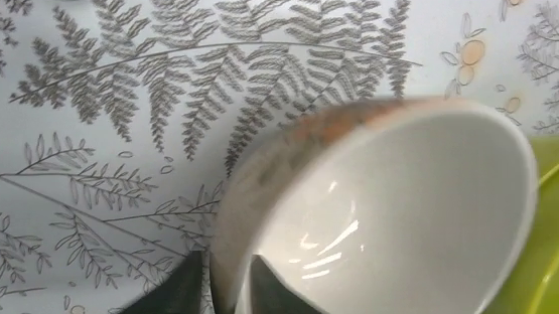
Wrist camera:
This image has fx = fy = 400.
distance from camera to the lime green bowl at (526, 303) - 5.8 inches
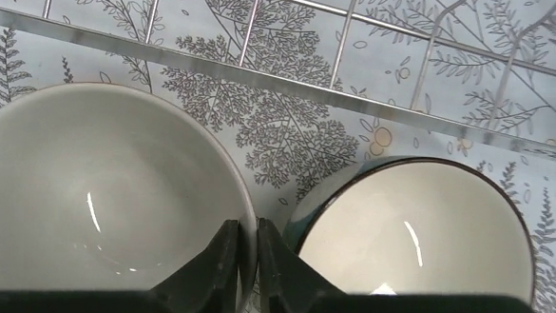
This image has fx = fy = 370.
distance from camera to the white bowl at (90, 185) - 6.7 inches
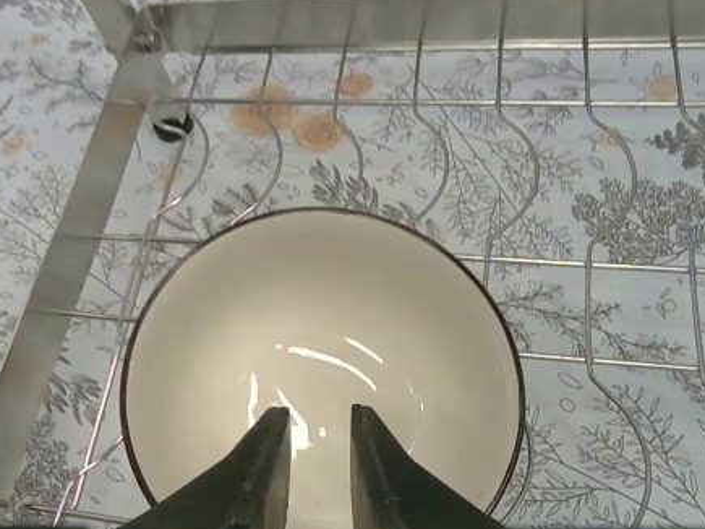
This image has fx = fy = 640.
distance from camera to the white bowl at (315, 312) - 8.2 inches
